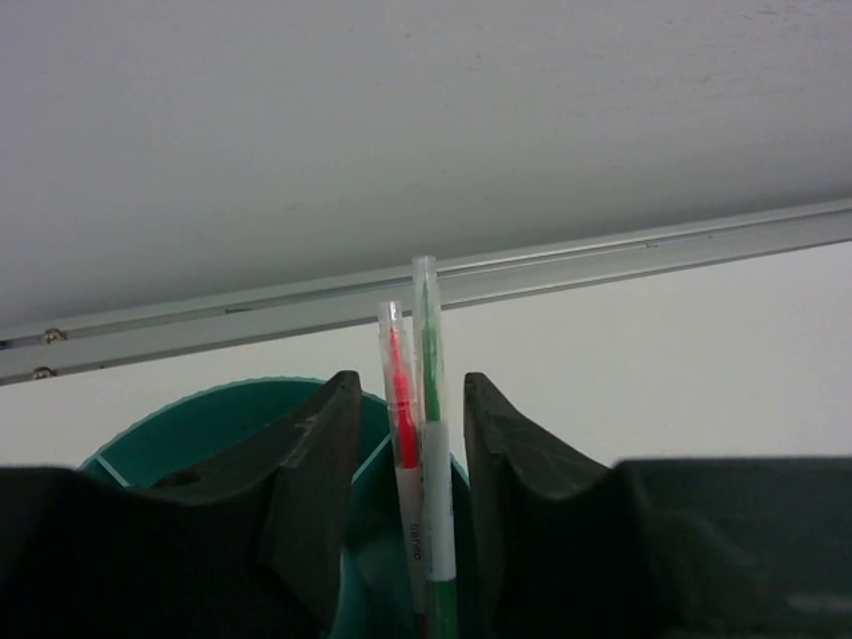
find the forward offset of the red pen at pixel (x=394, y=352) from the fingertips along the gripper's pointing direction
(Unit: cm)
Approx. 1.3 cm.
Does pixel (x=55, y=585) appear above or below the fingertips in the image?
Below.
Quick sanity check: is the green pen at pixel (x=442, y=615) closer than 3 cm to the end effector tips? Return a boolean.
False
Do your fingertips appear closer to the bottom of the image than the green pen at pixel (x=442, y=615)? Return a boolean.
False.
